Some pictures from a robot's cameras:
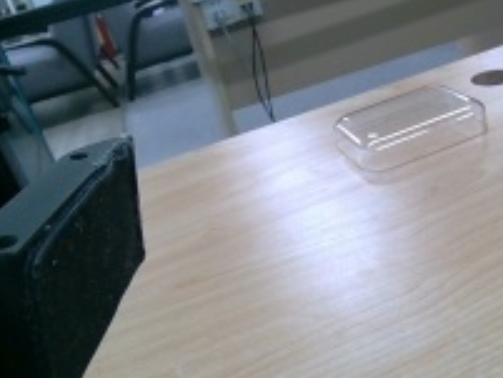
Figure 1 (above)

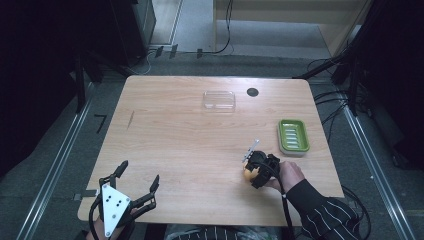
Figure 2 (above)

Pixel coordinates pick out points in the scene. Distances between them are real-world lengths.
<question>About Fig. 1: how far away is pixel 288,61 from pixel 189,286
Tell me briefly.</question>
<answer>Somewhere around 111 cm.</answer>
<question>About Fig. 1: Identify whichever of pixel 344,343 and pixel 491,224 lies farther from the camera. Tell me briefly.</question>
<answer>Pixel 491,224 is further.</answer>
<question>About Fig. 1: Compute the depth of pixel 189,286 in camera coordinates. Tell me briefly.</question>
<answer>Estimated at 42 cm.</answer>
